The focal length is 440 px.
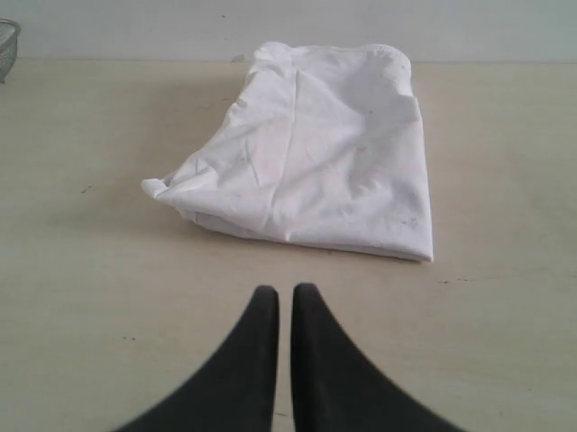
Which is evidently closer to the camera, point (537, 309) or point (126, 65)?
point (537, 309)

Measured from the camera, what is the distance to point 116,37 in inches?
27.03

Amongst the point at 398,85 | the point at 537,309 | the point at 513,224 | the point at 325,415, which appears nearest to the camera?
the point at 325,415

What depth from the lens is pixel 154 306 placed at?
331 millimetres

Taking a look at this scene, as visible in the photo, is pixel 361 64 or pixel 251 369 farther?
pixel 361 64

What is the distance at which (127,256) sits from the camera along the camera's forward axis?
1.227 ft

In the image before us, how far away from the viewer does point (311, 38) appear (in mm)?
629

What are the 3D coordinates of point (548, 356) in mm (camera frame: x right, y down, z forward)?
(164, 100, 281)

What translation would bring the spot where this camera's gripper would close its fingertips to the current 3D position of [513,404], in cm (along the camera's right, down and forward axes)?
(13.2, 8.9, 14.0)

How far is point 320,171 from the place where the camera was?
0.390 meters

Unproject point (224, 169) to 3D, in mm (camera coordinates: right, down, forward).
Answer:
(-55, -24, 391)

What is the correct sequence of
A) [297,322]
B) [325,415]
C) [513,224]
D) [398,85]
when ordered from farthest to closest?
[398,85], [513,224], [297,322], [325,415]

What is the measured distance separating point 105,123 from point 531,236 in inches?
18.90

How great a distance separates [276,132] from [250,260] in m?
0.132

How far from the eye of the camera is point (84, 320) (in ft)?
1.067

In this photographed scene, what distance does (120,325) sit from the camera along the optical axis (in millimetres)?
320

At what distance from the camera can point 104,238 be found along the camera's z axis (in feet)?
1.290

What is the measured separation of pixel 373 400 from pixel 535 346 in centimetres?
27.3

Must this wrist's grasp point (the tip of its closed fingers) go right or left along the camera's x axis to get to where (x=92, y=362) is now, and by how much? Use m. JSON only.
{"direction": "left", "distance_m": 0.129}

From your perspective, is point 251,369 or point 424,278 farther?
point 424,278

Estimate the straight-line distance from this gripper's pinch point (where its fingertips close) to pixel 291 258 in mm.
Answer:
241

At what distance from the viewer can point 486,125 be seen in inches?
19.44

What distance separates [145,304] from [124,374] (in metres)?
0.056

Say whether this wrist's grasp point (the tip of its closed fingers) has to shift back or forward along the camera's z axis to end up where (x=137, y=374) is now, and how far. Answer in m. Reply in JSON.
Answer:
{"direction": "forward", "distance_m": 0.170}

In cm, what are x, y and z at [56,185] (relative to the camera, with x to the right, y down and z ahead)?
(-23.6, -1.2, 45.8)

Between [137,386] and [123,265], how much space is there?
11.0 cm

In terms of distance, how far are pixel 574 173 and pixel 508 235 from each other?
11.9cm
